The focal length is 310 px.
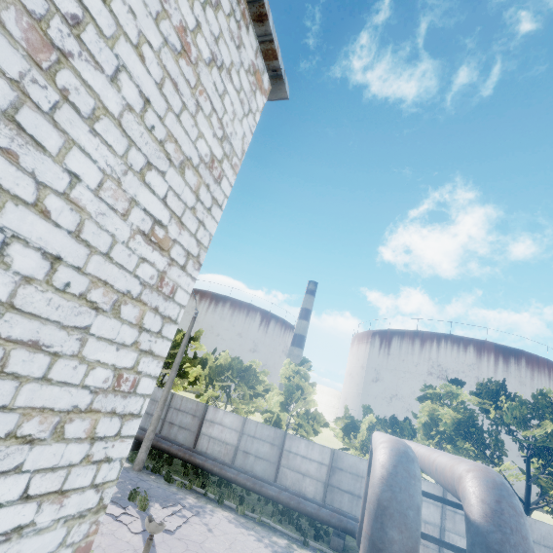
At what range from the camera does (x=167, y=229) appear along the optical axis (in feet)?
13.1

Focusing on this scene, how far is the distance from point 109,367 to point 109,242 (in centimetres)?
140

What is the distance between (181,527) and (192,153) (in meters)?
13.8

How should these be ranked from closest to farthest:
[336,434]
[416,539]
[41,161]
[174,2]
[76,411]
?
[41,161] → [76,411] → [416,539] → [174,2] → [336,434]

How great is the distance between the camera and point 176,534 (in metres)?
11.1

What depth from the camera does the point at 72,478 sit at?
3.17 m

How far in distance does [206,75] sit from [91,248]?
9.78 ft

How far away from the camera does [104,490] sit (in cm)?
360

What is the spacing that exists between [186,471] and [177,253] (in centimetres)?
1805

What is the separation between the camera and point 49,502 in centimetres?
296

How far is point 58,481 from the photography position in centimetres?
303

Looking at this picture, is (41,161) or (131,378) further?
(131,378)

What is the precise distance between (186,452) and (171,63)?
19.3m

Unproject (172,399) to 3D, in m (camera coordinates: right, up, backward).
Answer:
(-7.52, -8.87, -22.13)

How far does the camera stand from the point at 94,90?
2823 millimetres

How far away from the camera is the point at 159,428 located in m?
21.6

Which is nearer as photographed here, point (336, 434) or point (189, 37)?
point (189, 37)

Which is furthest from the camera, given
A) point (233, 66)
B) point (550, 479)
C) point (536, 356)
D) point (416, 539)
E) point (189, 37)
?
point (536, 356)

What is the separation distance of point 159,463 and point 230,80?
1954 centimetres

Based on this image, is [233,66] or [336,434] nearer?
[233,66]

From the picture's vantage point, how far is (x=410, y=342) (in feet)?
262

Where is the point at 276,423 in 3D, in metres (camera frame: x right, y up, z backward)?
(-0.10, -10.47, -22.28)

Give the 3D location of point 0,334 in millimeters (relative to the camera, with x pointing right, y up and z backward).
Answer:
(-2187, -458, -2370)
